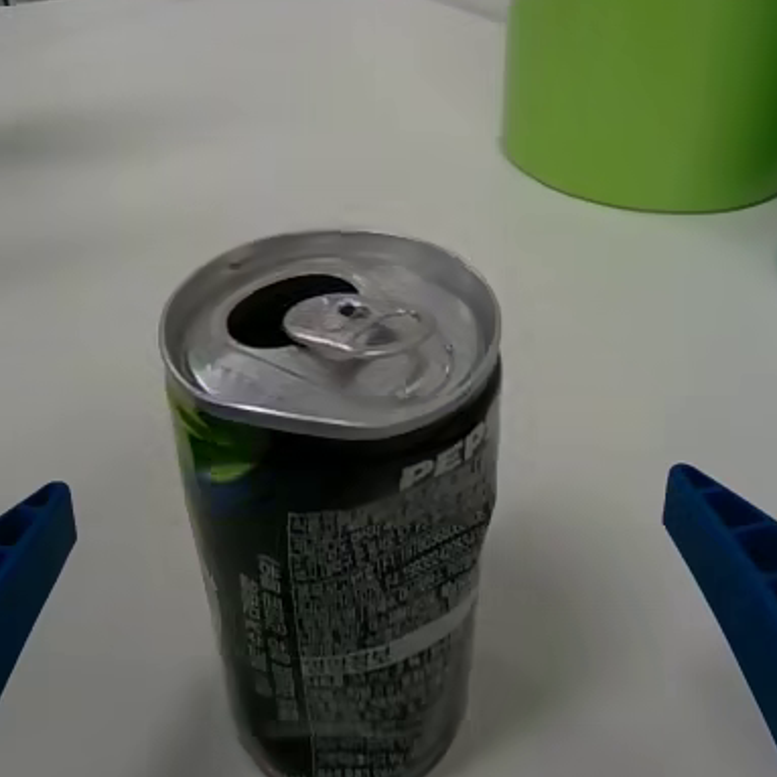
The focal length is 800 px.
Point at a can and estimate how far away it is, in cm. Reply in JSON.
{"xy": [337, 512], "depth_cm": 11.1}
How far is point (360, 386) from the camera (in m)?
0.112
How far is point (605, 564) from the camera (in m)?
0.207
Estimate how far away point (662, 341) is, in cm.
28.7
